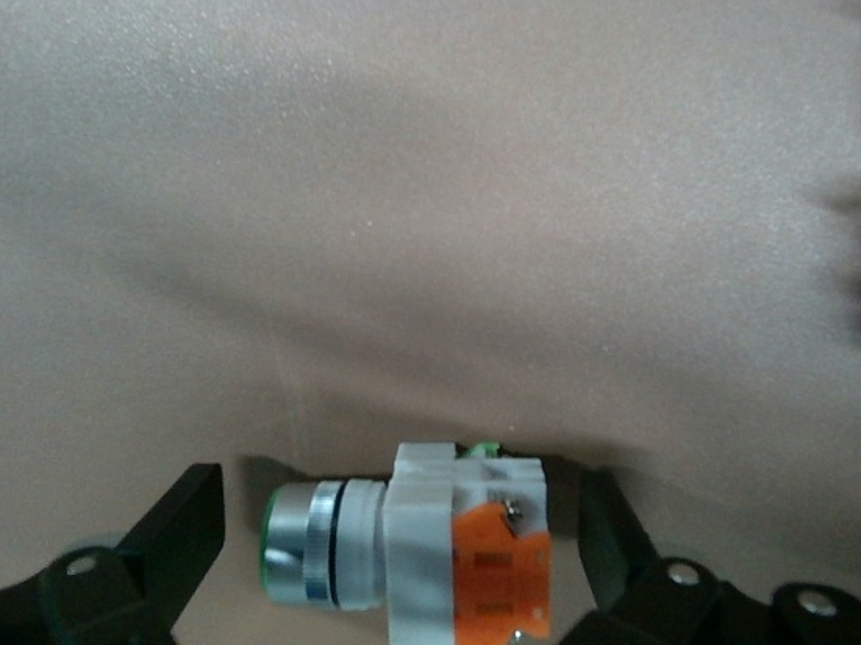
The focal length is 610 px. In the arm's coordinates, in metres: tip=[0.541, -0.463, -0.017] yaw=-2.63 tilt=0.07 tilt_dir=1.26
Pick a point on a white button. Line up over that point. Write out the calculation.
White button: pixel (405, 550)
Spot straight below the gripper: (402, 505)
Gap right in the image: about 0.005 m
Gap up in the image: about 0.012 m (measured in the arm's xy plane; from this camera angle, the point appears below the landing spot)
Image right, in the arm's axes = (cos(yaw), sin(yaw)) = (cos(-2.63), sin(-2.63)) = (-0.872, -0.490)
Image up, in the arm's axes = (-sin(yaw), cos(yaw)) = (0.490, -0.872)
Move = gap right * image right + gap up * image up = 0.005 * (-0.872, -0.490) + 0.012 * (0.490, -0.872) = (0.002, -0.013) m
Goal = tip + move = (0.541, -0.463) + (0.002, -0.013) = (0.543, -0.476) m
Distance to move = sqrt(0.002^2 + (-0.013)^2) = 0.013 m
Lined up to begin with (within 0.02 m)? 0.013 < 0.02, so yes
